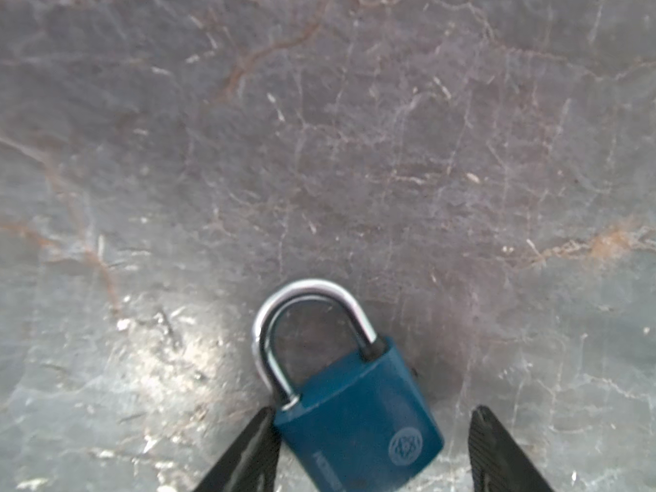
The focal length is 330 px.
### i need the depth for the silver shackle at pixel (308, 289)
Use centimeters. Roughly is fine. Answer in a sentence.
The depth of the silver shackle at pixel (308, 289) is 9 centimeters.

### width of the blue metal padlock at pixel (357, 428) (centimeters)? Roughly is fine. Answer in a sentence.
The blue metal padlock at pixel (357, 428) is roughly 4 centimeters across.

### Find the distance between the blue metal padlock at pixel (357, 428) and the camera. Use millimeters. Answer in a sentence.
The blue metal padlock at pixel (357, 428) is at a depth of 87 millimeters.

